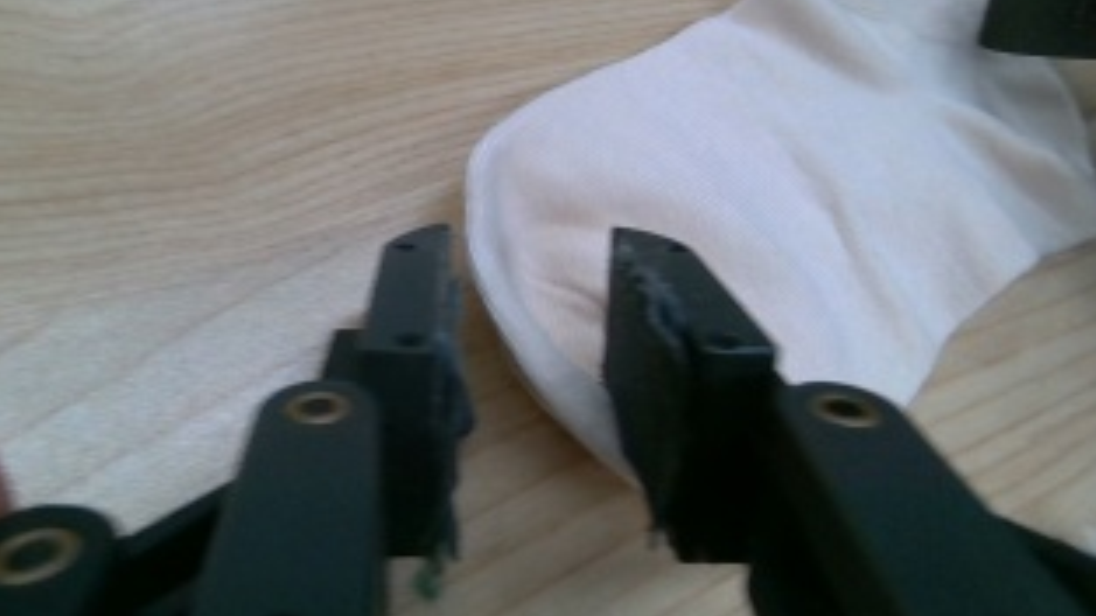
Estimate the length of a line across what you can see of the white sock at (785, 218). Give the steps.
Real size ≈ 8.2 cm
Edges: (670, 38), (902, 401)
Apparent size = √((902 - 670)² + (401 - 38)²) = 431 px
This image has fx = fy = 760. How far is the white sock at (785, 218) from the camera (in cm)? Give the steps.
Distance = focal length · real size / apparent size = 760 · 8.2 / 431 = 14.5 cm
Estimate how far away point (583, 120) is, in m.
0.13
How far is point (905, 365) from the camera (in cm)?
13.3
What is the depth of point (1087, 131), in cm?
20.4
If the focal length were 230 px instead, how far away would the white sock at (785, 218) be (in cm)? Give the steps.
Distance = focal length · real size / apparent size = 230 · 8.2 / 431 = 4.4 cm
